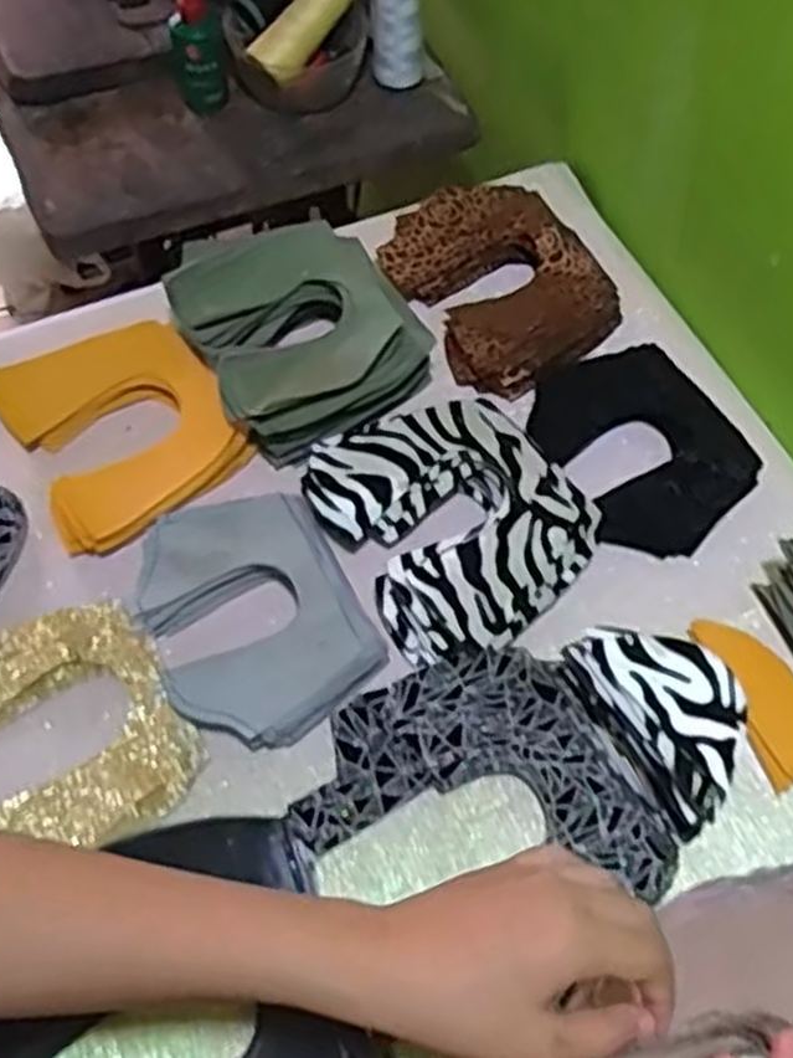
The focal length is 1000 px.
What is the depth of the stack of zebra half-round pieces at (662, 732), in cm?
57.5
